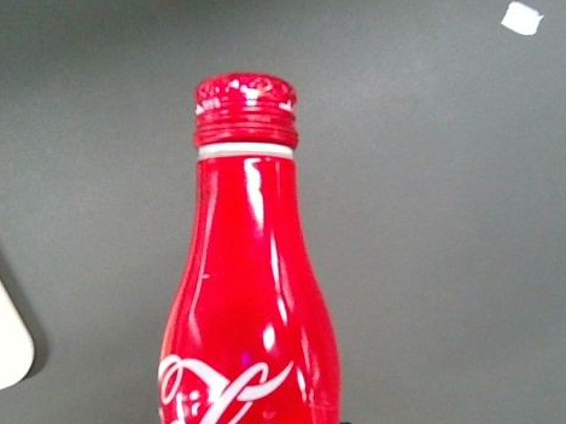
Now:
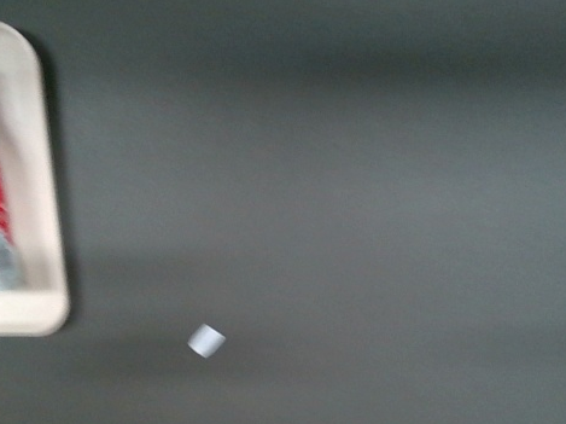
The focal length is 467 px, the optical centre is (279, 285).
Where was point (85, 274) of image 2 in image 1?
[39, 306]
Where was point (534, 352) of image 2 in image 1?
[529, 212]
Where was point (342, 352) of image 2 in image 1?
[330, 287]
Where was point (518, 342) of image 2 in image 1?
[508, 208]
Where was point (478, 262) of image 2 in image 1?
[434, 140]
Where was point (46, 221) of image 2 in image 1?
out of view
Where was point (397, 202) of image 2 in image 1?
[325, 109]
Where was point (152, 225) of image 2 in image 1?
[86, 229]
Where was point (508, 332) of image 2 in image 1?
[494, 202]
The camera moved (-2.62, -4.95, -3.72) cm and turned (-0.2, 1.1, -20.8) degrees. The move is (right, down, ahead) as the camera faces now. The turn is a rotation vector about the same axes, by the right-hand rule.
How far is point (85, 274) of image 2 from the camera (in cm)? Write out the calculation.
Same point in image 1: (39, 306)
Lens distortion: small
Corrected for the turn = (39, 306) rotated by (0.2, -1.1, 20.8) degrees = (36, 216)
Shift in y = 216 − 274 = -58 px
Pixels from centre = 216 − 285 = -69 px
Depth = (focal length × move down − pixels from centre × move ahead) ÷ shift = (467 × (-4.95) − (-69) × (-3.72)) ÷ (-58) = (-2311.65 − 256.68) ÷ (-58) = -2568.33 ÷ (-58) = 44.3 cm
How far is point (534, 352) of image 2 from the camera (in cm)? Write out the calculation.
Same point in image 1: (529, 212)
Lens distortion: small
Corrected for the turn = (529, 212) rotated by (0.2, -1.1, 20.8) degrees = (528, 302)
Shift in y = 302 − 352 = -50 px
Pixels from centre = 302 − 285 = 17 px
Depth = (focal length × move down − pixels from centre × move ahead) ÷ shift = (467 × (-4.95) − 17 × (-3.72)) ÷ (-50) = (-2311.65 − (-63.24)) ÷ (-50) = -2248.41 ÷ (-50) = 45.0 cm
